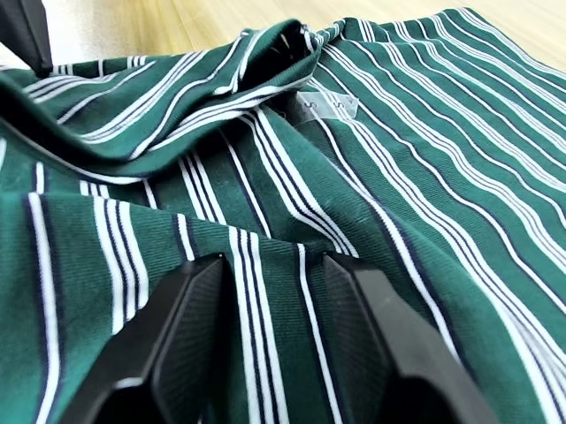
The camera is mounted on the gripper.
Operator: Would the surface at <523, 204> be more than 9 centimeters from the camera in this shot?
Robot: Yes.
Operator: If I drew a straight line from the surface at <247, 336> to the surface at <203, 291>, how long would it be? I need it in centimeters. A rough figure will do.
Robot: Around 2 centimeters.
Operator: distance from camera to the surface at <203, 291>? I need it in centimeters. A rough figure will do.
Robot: Around 8 centimeters.
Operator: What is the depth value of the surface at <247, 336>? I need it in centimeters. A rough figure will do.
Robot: Around 9 centimeters.
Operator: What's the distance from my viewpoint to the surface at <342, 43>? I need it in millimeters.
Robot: Around 188 millimeters.
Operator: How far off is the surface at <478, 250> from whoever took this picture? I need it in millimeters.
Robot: Around 110 millimeters.
